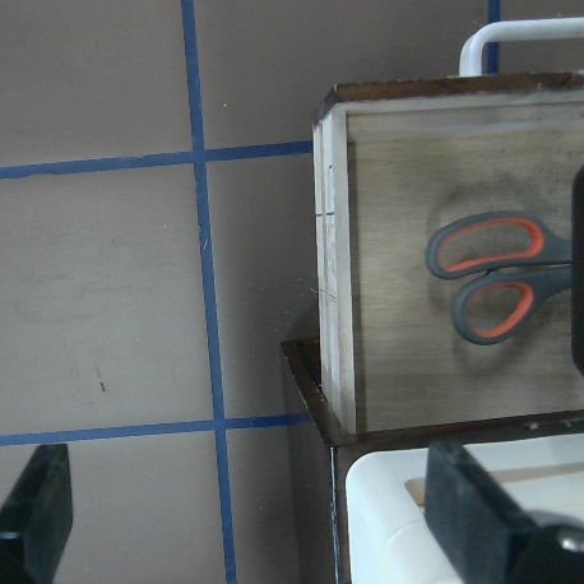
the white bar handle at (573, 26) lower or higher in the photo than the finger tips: higher
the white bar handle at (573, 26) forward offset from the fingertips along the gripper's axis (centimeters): 22
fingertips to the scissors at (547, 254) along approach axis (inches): 9
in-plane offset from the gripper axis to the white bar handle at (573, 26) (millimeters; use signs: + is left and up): [-193, 157]
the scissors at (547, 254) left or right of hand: right
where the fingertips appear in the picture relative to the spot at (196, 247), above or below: below
